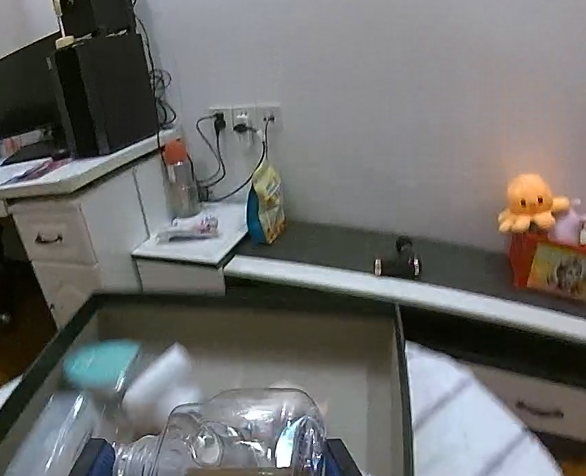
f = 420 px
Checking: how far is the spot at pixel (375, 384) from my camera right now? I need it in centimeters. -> Looks like 32 centimeters.
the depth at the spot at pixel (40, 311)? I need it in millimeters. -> Depth: 1693 millimeters.
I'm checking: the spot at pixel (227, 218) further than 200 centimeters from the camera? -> No.
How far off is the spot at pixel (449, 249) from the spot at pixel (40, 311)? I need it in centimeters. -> I get 172 centimeters.
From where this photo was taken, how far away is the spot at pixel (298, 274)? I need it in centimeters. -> It's roughly 111 centimeters from the lens.
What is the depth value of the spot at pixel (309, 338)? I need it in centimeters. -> It's 36 centimeters away.
